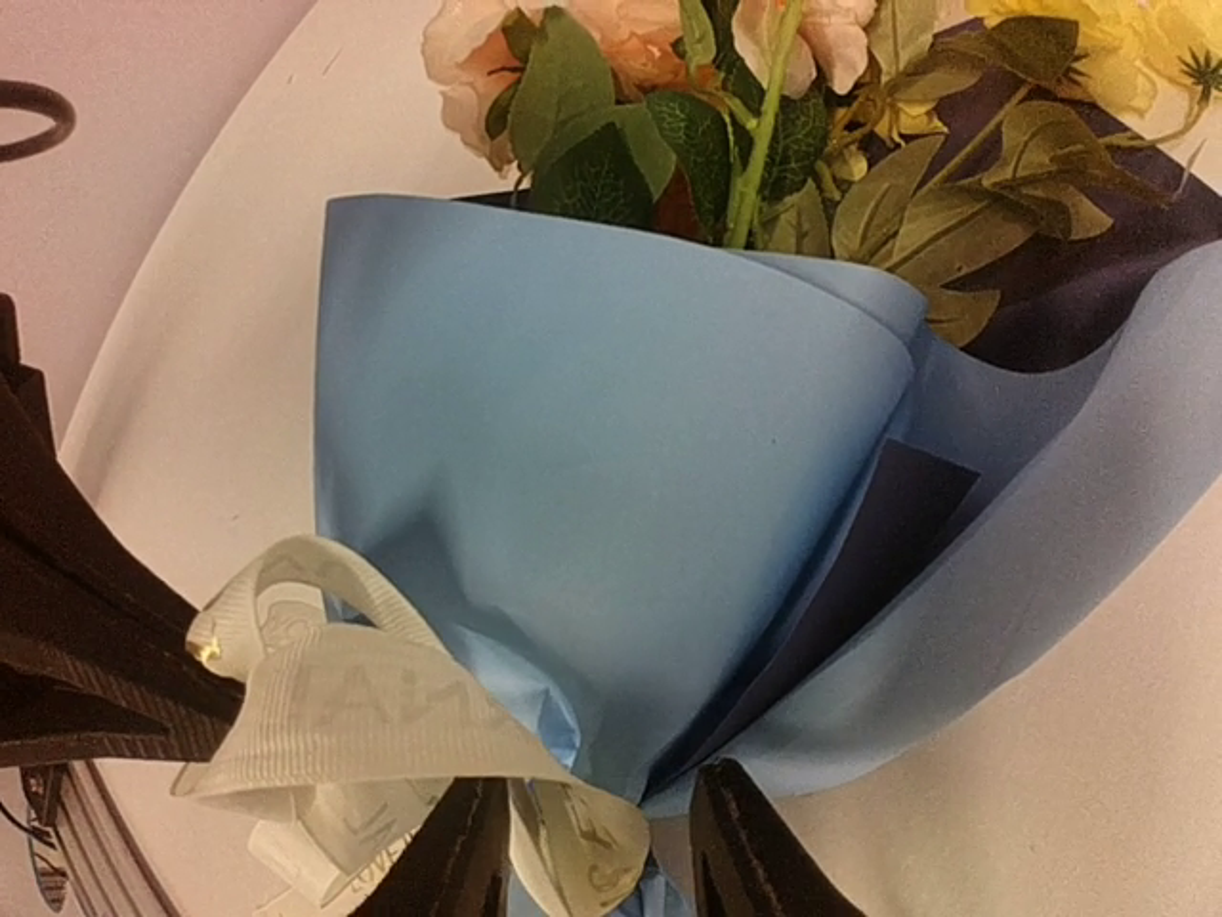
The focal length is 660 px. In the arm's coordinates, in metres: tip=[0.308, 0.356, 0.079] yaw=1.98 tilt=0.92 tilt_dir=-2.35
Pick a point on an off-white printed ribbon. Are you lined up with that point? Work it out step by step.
Off-white printed ribbon: at (358, 725)
Spot straight below the gripper: (637, 781)
Gap right in the picture ≈ -0.016 m
Gap up in the picture ≈ 0.010 m
Picture right, in the arm's axes = (cos(yaw), sin(yaw)) = (cos(1.98), sin(1.98)) = (-0.398, 0.917)
Picture up, in the arm's axes = (-sin(yaw), cos(yaw)) = (-0.917, -0.398)
Move = gap right · picture right + gap up · picture up = -0.016 · (-0.398, 0.917) + 0.010 · (-0.917, -0.398) = (-0.003, -0.019) m
Target = tip + move = (0.308, 0.356) + (-0.003, -0.019) = (0.305, 0.337) m
Length of the move = √((-0.003)² + (-0.019)²) = 0.019 m
Lined up (within 0.02 m)? 0.019 < 0.02, so yes
